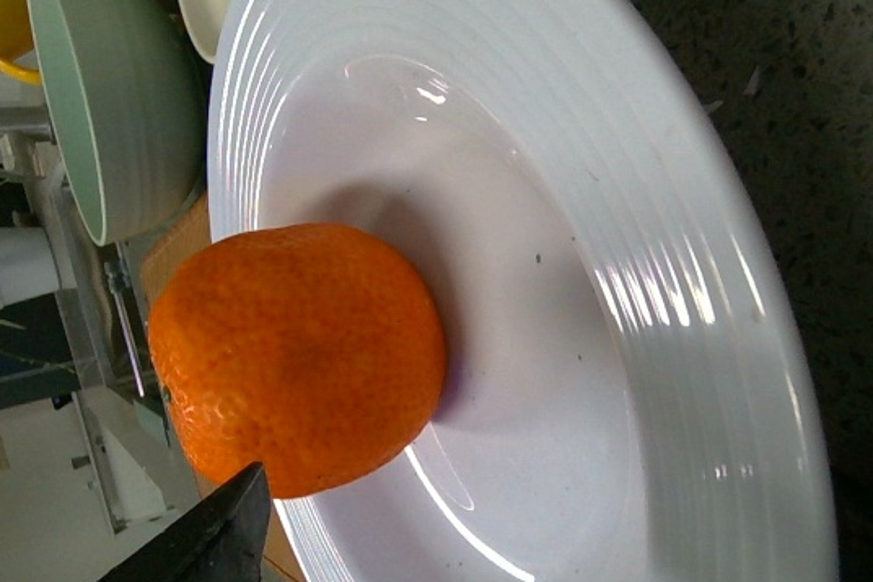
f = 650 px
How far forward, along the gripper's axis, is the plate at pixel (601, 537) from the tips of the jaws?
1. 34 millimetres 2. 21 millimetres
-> 2.
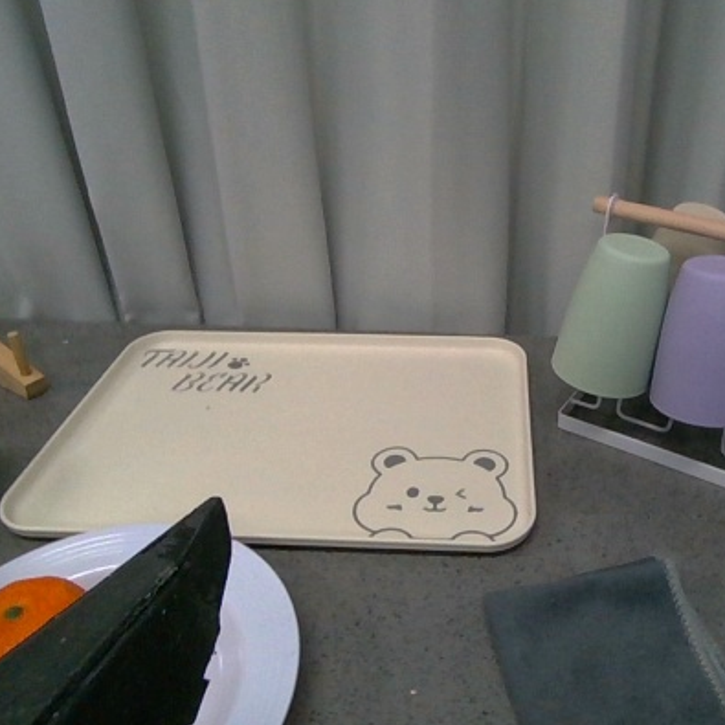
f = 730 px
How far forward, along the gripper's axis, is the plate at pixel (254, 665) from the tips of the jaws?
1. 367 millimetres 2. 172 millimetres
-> 2.
